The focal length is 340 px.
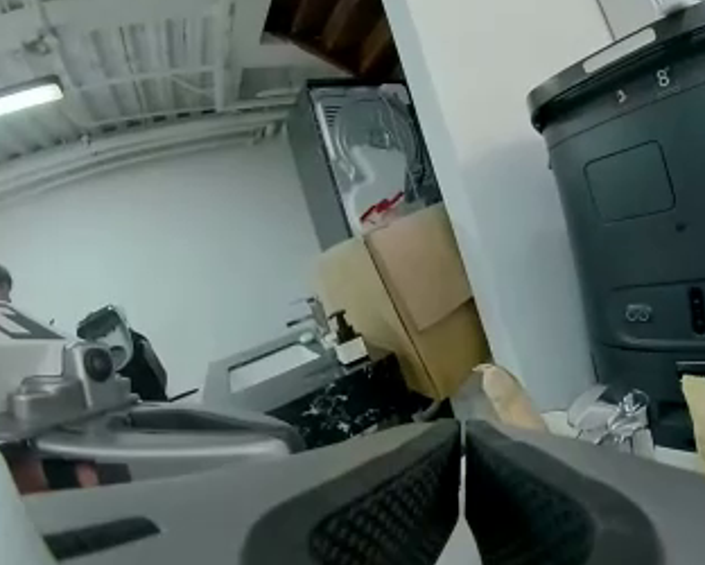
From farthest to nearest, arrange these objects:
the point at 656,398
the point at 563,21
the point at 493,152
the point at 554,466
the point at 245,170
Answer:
the point at 245,170
the point at 563,21
the point at 493,152
the point at 656,398
the point at 554,466

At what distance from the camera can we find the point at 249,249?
10.652 feet

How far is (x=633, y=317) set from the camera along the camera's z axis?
0.50 metres

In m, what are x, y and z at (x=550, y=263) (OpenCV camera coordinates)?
(0.521, -0.046, 0.803)

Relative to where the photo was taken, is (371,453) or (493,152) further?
(493,152)

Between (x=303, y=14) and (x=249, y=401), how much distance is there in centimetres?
220.6

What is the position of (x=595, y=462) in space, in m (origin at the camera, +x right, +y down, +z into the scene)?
(0.056, 0.047, 0.065)

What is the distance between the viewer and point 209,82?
2609 mm

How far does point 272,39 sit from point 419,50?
184.1cm

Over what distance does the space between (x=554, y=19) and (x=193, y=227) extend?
311.2 cm

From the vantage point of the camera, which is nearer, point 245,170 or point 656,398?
point 656,398

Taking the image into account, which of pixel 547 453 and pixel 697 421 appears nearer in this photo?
pixel 547 453

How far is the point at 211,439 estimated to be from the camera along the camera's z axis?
131 millimetres

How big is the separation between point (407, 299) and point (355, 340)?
0.20 metres

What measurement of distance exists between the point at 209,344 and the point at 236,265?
732 mm

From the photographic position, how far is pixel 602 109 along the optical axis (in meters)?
0.44

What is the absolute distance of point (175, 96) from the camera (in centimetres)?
271.2

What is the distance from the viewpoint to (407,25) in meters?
0.72

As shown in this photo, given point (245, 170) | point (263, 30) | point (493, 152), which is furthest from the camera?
point (245, 170)

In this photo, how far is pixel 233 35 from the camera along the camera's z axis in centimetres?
189.8

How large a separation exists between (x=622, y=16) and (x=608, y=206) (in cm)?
154.2

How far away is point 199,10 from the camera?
5.524 feet

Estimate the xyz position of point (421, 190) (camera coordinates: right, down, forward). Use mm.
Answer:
(339, -470, 1688)
